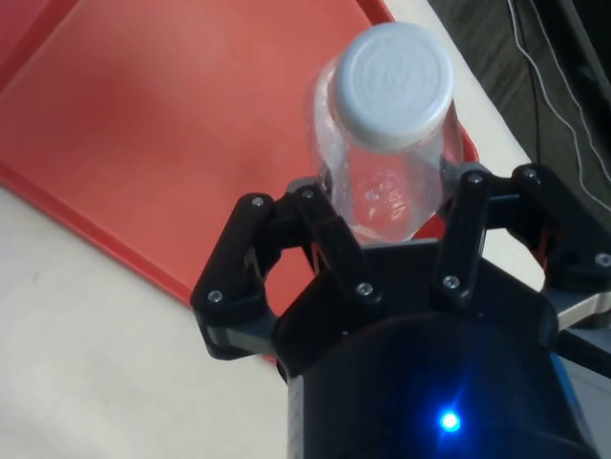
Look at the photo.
Depth-wise, pixel [502, 99] exceeds pixel [232, 16] by 53.0 inches.
Pixel [256, 216] is at a depth of 6.9 inches.
Pixel [43, 436] sits 14.8 inches from the camera.
Of the two, pixel [206, 43] and pixel [561, 19], the farther is pixel [561, 19].
